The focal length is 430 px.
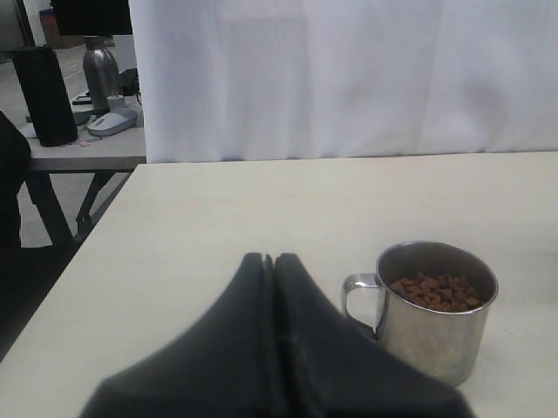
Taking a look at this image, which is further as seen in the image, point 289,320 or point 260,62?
point 260,62

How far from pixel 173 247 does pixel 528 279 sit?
366 mm

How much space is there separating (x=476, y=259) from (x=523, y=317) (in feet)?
0.32

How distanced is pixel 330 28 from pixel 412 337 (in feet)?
1.42

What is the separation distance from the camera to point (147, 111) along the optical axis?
25.16 inches

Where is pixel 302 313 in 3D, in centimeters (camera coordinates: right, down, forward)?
(0.5, 2.4, 8.3)

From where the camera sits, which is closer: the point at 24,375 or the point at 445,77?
the point at 24,375

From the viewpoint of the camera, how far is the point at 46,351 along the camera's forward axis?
359 millimetres

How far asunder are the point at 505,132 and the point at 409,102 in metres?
0.16

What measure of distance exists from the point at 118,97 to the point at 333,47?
1.758 ft

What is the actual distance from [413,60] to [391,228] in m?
0.26

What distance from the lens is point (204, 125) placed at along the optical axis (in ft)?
2.15

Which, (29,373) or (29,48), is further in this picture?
(29,48)

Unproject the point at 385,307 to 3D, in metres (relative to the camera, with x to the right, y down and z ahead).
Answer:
(0.080, 0.087, 0.316)

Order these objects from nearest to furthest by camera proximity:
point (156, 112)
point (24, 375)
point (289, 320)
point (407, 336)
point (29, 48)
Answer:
point (289, 320) < point (407, 336) < point (24, 375) < point (156, 112) < point (29, 48)

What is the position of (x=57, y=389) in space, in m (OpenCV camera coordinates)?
(-0.165, 0.150, 0.325)

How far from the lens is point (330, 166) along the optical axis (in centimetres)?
65.8

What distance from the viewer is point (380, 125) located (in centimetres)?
65.6

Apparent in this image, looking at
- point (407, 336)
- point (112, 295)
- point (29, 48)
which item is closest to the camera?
point (407, 336)

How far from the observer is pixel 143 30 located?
1.915 feet

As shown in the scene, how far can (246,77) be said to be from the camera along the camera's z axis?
2.030 feet

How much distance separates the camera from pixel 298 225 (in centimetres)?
51.4

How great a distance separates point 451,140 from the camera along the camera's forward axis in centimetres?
66.8
